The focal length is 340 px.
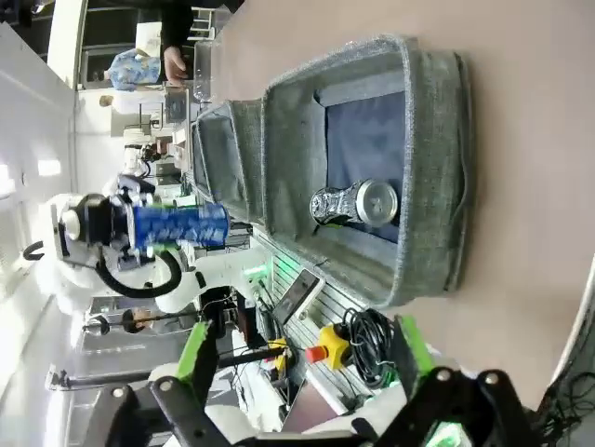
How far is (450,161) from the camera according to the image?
0.234 m

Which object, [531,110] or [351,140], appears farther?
[351,140]

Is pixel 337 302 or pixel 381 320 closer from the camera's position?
pixel 381 320

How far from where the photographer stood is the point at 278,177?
48.3cm

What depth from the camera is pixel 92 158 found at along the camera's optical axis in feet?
16.199

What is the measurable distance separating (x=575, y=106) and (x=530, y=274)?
13.2 centimetres

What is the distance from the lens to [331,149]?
45.4 cm

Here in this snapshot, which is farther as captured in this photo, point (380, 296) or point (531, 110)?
point (380, 296)

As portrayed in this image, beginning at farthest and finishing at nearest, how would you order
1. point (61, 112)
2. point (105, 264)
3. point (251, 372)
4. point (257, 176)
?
point (61, 112), point (251, 372), point (257, 176), point (105, 264)

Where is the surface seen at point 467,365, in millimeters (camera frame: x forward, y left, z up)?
(281, -166, -133)

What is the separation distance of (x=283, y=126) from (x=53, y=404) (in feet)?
12.151

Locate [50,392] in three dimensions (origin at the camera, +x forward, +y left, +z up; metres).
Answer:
(2.478, 2.552, -1.676)

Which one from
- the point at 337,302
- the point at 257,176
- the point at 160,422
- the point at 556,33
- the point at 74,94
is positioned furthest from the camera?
the point at 74,94

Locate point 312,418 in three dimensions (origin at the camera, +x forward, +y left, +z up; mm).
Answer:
(768, -38, -485)

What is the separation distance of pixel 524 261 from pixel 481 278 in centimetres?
4.9

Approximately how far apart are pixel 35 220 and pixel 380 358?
13.547ft

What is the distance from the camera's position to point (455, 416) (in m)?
0.088

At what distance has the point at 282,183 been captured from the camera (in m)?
0.488

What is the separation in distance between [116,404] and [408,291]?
221 millimetres

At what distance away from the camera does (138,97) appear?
4155 mm

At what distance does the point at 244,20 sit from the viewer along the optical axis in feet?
2.470

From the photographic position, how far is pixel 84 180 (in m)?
4.906

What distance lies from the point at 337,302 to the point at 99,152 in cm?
569.6
